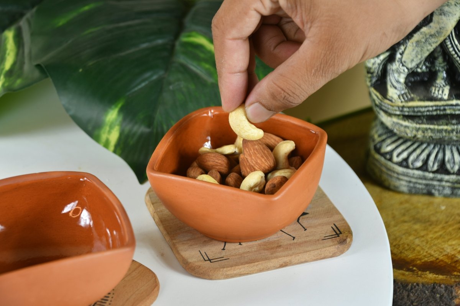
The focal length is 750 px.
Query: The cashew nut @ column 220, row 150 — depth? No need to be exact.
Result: 51 cm.
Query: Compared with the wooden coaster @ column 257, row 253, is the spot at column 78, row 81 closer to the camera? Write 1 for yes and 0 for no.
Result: 0
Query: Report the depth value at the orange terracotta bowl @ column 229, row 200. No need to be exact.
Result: It's roughly 44 cm from the lens.
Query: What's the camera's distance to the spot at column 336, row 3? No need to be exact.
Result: The camera is 43 cm from the spot at column 336, row 3.
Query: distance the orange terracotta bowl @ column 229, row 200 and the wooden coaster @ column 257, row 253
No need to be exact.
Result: They're about 5 cm apart.
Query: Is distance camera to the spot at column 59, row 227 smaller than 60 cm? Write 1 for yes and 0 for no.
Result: 1
